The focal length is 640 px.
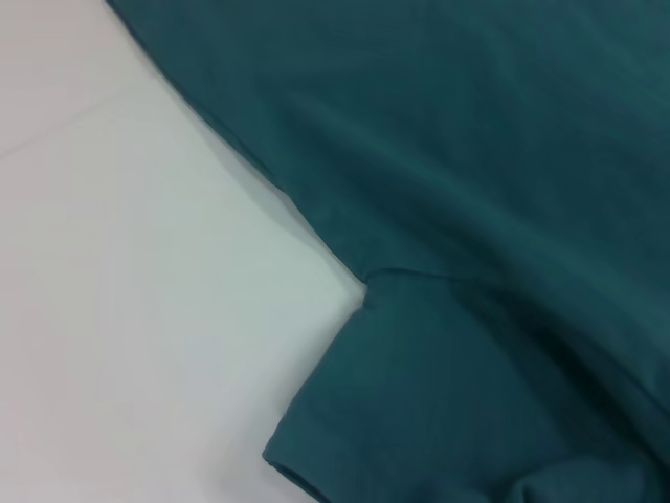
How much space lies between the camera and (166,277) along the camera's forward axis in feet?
0.853

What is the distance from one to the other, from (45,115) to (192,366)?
160mm

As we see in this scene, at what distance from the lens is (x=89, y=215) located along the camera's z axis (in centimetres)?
28.2

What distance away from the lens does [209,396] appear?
0.236 meters

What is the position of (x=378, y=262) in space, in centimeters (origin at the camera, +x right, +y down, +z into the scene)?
(2.1, 0.3, 26.6)

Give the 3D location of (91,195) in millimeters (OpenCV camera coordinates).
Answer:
(-106, -27, 287)

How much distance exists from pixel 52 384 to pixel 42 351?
1.5 centimetres

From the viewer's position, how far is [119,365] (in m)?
0.244

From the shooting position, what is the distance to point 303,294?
0.823 ft

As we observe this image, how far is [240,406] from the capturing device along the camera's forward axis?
0.765ft

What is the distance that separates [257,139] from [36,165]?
10.5cm

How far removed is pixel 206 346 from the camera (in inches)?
9.61

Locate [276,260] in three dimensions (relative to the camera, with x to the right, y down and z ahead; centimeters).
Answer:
(-2.1, 0.2, 25.9)

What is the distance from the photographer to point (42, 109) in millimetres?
318

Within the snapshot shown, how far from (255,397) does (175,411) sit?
0.099 feet

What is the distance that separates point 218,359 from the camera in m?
0.241

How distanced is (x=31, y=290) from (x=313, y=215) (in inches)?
4.76

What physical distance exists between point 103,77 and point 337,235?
15.3 centimetres
